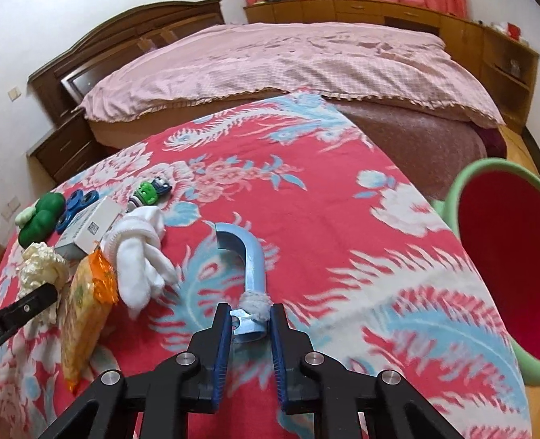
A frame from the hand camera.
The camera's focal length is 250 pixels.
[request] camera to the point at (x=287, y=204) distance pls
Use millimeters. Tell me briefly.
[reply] The camera sees the point at (x=287, y=204) at a depth of 183 millimeters.
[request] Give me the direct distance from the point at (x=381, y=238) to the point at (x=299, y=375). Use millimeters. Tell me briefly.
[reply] distance from the point at (x=381, y=238) to the point at (x=299, y=375) is roughly 109 millimeters
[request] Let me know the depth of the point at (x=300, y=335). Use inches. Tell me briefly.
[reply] From the lens, the point at (x=300, y=335) is about 3.5 inches away.
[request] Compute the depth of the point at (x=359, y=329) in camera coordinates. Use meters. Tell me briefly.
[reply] In this image, the depth of the point at (x=359, y=329) is roughly 0.115 meters.
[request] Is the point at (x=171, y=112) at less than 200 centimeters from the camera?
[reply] yes
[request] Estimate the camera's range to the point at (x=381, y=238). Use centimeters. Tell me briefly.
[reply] In camera coordinates, the point at (x=381, y=238) has a depth of 14.9 centimeters.
